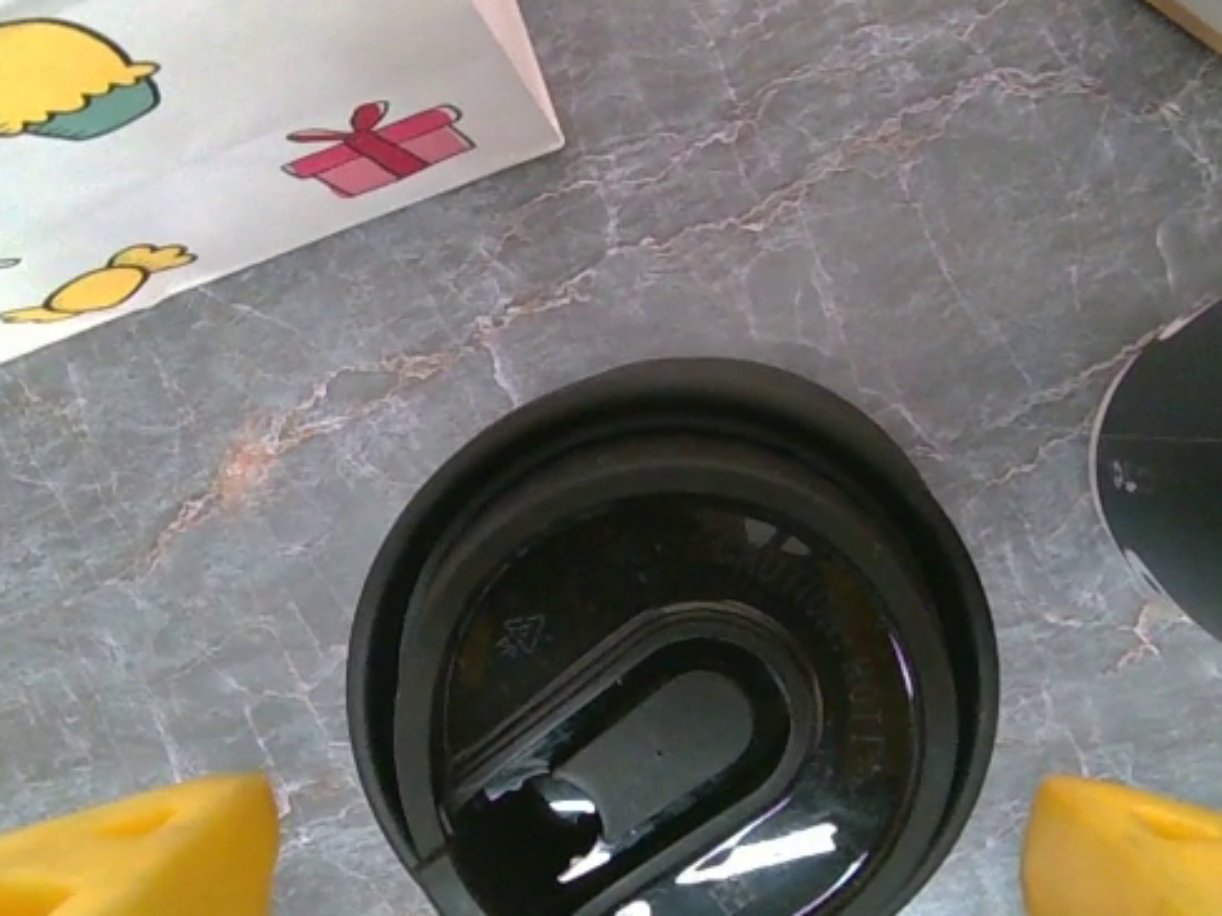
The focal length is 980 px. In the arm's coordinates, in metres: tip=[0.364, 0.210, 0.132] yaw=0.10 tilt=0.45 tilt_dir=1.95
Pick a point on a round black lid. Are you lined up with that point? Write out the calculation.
Round black lid: at (676, 646)
Spot straight below the gripper: (685, 733)
Error right in the picture ≈ -0.002 m
Error up in the picture ≈ 0.011 m
Picture right, in the arm's axes = (cos(yaw), sin(yaw)) = (cos(0.10), sin(0.10)) = (0.995, 0.100)
Picture up, in the arm's axes = (-sin(yaw), cos(yaw)) = (-0.100, 0.995)
Move = error right * picture right + error up * picture up = -0.002 * (0.995, 0.100) + 0.011 * (-0.100, 0.995) = (-0.003, 0.011) m
New position = tip + move = (0.364, 0.210) + (-0.003, 0.011) = (0.361, 0.221) m
Length of the move = sqrt((-0.003)^2 + 0.011^2) = 0.011 m
Lined up (within 0.02 m)? 0.011 < 0.02, so yes
